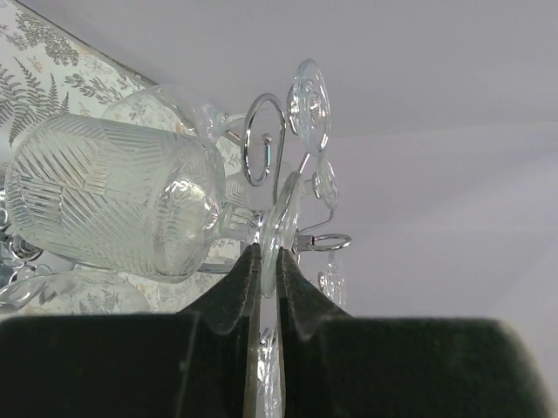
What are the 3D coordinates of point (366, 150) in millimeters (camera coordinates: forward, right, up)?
(885, 245, 161)

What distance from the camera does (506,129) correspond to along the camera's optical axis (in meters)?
0.767

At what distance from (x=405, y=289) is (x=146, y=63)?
70.5cm

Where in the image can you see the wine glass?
(113,200)

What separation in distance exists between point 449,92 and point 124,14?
573mm

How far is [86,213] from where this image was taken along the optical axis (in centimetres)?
12.9

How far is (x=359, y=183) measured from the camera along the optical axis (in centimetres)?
87.6

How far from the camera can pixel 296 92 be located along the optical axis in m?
0.236

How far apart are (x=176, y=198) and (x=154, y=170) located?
14mm

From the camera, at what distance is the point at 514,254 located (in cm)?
70.8

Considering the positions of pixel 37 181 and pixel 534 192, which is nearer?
pixel 37 181

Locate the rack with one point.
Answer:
[261,139]

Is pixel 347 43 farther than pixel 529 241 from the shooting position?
No

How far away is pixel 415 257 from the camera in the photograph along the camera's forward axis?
2.580 feet

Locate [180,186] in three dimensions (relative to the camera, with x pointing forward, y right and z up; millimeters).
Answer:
(134, -36, 10)

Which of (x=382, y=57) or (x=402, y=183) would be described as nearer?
(x=382, y=57)

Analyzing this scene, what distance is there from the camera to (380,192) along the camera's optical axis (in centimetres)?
85.0

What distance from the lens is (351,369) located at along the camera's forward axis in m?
0.031

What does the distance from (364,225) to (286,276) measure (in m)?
0.779
